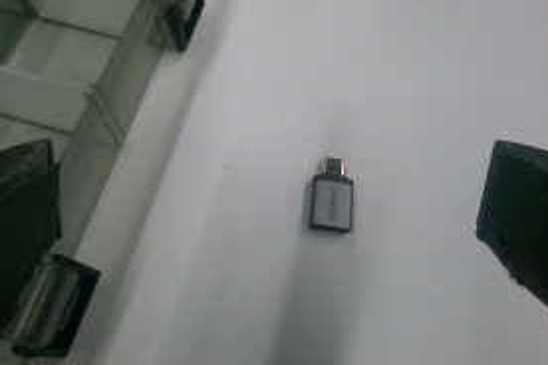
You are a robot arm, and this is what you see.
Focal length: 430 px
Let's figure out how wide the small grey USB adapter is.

1.4 cm

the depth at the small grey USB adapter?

14.9 cm

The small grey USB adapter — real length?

2.6 cm

